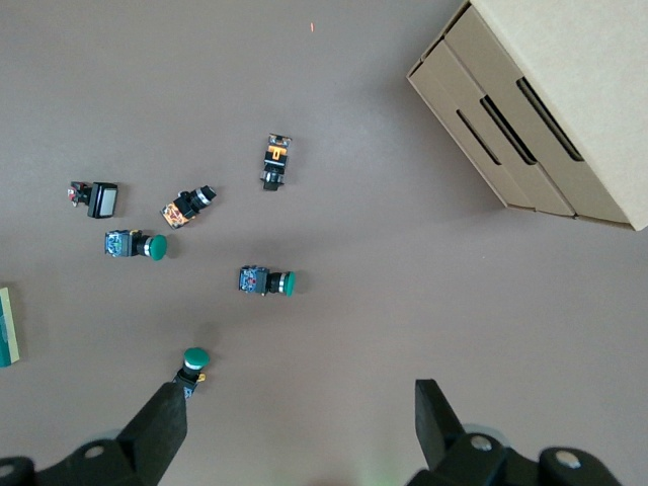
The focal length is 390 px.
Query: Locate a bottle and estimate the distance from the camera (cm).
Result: Can't see any bottle.
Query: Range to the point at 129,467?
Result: Approximately 9.6 cm.
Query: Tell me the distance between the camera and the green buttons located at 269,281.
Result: Approximately 57.6 cm.
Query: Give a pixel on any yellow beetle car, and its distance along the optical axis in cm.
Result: Can't see any yellow beetle car.
